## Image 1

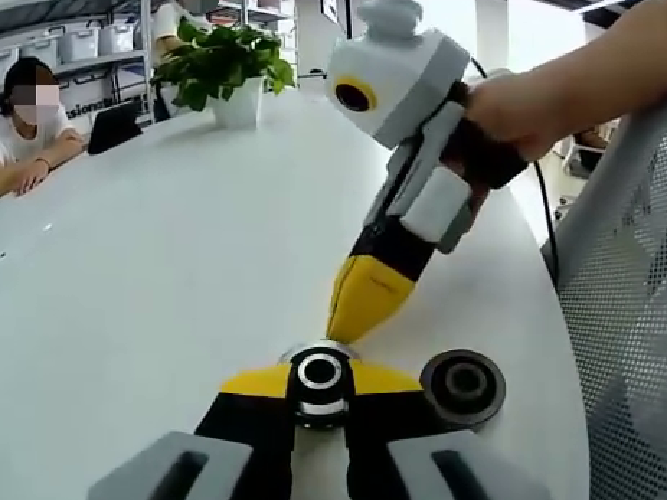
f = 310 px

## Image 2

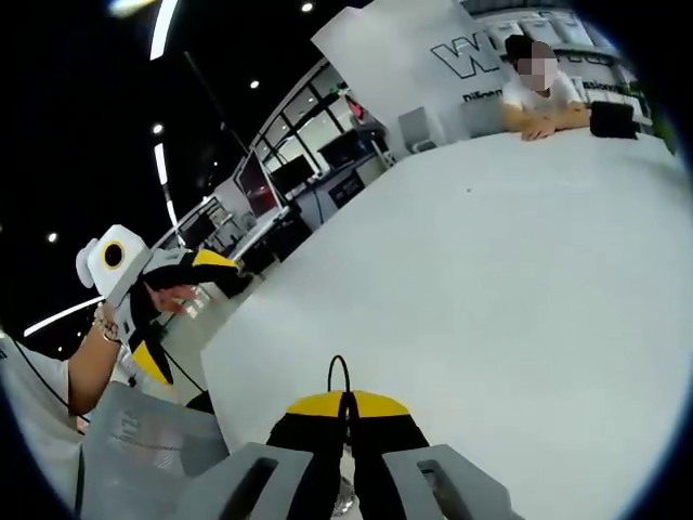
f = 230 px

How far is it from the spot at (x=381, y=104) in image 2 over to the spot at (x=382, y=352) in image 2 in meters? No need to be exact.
2.52 metres.

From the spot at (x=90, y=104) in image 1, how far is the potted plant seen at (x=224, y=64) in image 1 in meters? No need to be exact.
2.37 metres.

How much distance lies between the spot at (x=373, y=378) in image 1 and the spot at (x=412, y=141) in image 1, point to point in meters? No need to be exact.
0.14 metres.

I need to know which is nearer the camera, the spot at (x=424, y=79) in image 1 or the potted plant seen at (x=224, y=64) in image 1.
The spot at (x=424, y=79) in image 1.

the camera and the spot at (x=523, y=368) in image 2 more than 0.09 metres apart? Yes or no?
Yes.

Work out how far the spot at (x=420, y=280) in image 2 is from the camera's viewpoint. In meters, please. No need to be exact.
0.28 metres.

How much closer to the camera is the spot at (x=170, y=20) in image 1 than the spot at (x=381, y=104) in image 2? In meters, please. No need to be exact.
0.89 metres.

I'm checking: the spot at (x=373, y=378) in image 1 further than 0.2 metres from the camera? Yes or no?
No.

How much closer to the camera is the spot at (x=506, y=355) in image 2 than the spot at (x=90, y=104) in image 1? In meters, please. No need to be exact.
1.65 metres.

